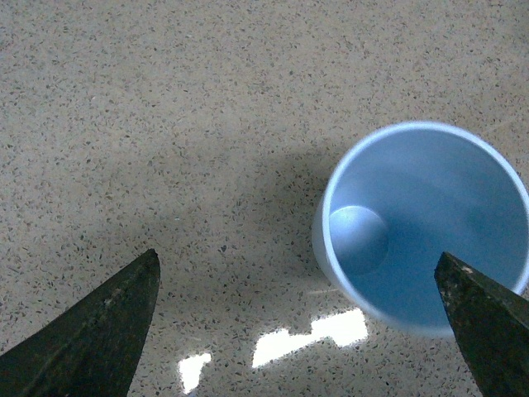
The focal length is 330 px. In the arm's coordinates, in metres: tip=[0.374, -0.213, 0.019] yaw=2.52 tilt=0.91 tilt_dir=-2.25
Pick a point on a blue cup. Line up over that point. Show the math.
Blue cup: pixel (386, 231)
Spot straight below the gripper: (259, 306)
Offset right in the image ≈ 0.085 m
Offset up in the image ≈ 0.050 m
Image right, in the arm's axes = (cos(yaw), sin(yaw)) = (cos(2.52), sin(2.52)) = (-0.813, 0.582)
Image up, in the arm's axes = (-sin(yaw), cos(yaw)) = (-0.582, -0.813)
Move = offset right × image right + offset up × image up = 0.085 × (-0.813, 0.582) + 0.050 × (-0.582, -0.813) = (-0.098, 0.009) m
Target = tip + move = (0.374, -0.213) + (-0.098, 0.009) = (0.276, -0.204) m
Length of the move = √((-0.098)² + 0.009²) = 0.098 m
Lined up before moving (within 0.02 m)? 0.098 ≥ 0.02, so no
